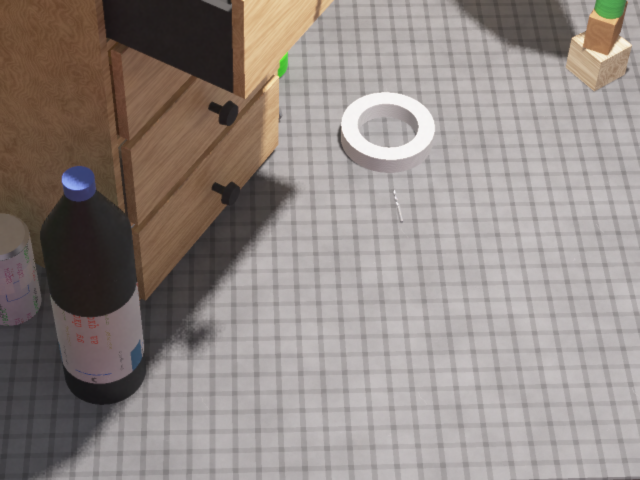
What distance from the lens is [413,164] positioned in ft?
5.985

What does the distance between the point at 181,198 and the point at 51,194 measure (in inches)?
5.61

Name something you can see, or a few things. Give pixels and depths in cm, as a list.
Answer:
- bottle (94, 292): 144.7 cm
- block (602, 32): 186.5 cm

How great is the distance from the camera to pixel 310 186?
180.5cm

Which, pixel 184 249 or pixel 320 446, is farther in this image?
pixel 184 249

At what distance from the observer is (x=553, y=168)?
1.835m

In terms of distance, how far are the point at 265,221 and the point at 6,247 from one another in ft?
1.083

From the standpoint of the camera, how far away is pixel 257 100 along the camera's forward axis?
5.634ft

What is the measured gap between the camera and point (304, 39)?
6.468 feet

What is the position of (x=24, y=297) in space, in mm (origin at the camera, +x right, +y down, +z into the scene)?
(-322, 63, 1628)

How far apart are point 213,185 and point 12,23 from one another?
1.186 ft

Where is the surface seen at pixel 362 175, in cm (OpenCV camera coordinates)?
(5.2, -7.8, 181.9)

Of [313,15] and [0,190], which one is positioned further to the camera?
[0,190]

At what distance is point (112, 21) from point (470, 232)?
22.72 inches

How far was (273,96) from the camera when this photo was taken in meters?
1.753

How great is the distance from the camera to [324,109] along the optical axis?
6.198ft

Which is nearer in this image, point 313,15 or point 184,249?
point 313,15

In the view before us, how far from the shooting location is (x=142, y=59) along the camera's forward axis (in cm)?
142.6
